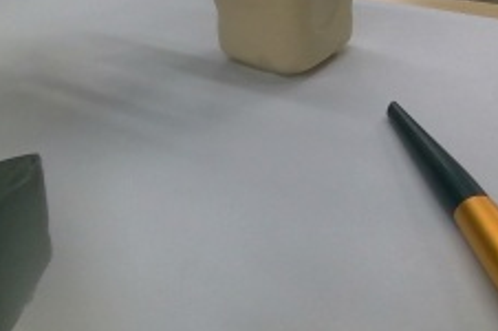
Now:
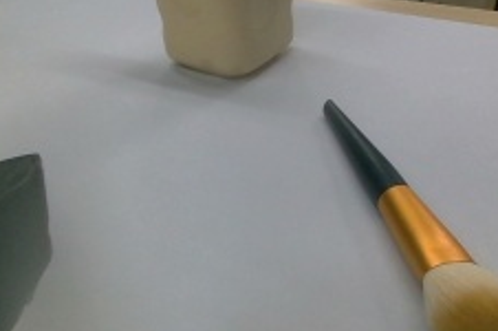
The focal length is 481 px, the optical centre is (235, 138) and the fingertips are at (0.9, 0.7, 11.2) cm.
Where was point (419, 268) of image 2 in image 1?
out of view
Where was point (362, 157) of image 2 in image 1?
[434, 164]
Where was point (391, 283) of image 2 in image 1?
[472, 301]
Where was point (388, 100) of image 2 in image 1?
[455, 104]
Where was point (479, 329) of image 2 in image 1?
out of view
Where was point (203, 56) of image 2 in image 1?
[260, 52]
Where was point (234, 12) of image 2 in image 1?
[296, 7]
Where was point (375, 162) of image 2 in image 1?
[449, 169]
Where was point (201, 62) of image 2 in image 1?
[257, 59]
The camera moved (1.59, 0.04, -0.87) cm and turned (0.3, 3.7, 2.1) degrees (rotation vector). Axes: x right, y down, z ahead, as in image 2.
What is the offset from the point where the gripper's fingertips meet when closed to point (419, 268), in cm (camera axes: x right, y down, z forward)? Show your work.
Same point in image 1: out of view, so can't triangulate
Estimated depth ≈ 17.8 cm
Right of the camera = (x − centre x) × depth / focal length = (419 − 235) × 17.8 / 481 = 6.8 cm
Down from the camera = (y − centre y) × depth / focal length = (268 − 138) × 17.8 / 481 = 4.8 cm
Offset = (right, down, depth) − fingertips = (6.8, 4.8, 17.8) − (0.9, 0.7, 11.2) = (5.9, 4.1, 6.6) cm
Is that point where the fingertips would close? no
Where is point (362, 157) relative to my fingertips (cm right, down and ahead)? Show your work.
Same point in image 1: (434, 164)
Lens distortion: small
Corrected for the turn = (434, 164) rotated by (-0.3, -3.7, -2.1) degrees = (399, 159)
Parallax in x = 399 − 362 = 37 px
Pixels from centre = 399 − 235 = 164 px
Depth = (focal length × move right − pixels from centre × move ahead) / parallax = (481 × 1.59 − 164 × (-0.87)) / 37 = (764.79 − (-142.68)) / 37 = 907.47 / 37 = 24.5 cm
Right of the camera = (x − centre x) × depth / focal length = (362 − 235) × 24.5 / 481 = 6.5 cm
Down from the camera = (y − centre y) × depth / focal length = (157 − 138) × 24.5 / 481 = 1.0 cm
Offset = (right, down, depth) − fingertips = (6.5, 1.0, 24.5) − (0.9, 0.7, 11.2) = (5.6, 0.3, 13.3) cm
Is that point where the fingertips would close? no
